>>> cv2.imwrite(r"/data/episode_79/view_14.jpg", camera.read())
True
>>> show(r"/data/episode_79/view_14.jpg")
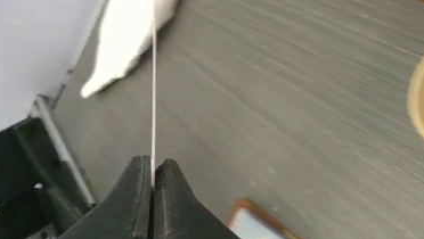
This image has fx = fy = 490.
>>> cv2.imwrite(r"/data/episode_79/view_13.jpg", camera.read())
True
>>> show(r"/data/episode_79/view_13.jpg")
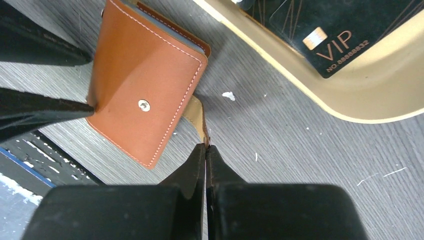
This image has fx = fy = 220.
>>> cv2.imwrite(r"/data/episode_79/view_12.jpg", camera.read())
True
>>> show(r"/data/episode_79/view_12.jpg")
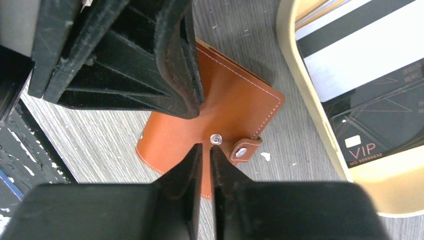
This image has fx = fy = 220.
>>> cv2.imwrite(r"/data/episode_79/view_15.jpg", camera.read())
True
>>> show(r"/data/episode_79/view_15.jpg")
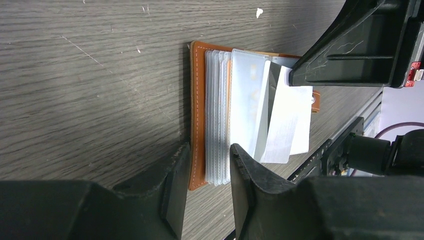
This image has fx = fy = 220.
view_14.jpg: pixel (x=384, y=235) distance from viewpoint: 35 centimeters
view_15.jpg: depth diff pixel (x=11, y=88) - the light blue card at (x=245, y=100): -7 centimeters
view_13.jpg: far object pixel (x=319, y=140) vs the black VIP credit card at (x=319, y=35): pixel (x=319, y=140)
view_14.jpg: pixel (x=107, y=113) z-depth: 68 centimeters
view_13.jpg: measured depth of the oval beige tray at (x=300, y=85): 11 centimeters
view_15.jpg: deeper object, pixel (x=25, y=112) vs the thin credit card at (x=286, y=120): the thin credit card at (x=286, y=120)
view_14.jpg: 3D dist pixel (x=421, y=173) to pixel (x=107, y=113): 45 centimeters
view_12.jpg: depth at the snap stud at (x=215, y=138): 16 centimeters
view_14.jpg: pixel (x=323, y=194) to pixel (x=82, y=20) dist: 63 centimeters
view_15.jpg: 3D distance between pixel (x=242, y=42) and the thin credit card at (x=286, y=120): 8 centimeters
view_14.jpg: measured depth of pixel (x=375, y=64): 38 centimeters
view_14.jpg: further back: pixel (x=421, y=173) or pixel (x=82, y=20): pixel (x=82, y=20)
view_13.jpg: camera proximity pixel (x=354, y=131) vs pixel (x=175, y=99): pixel (x=175, y=99)
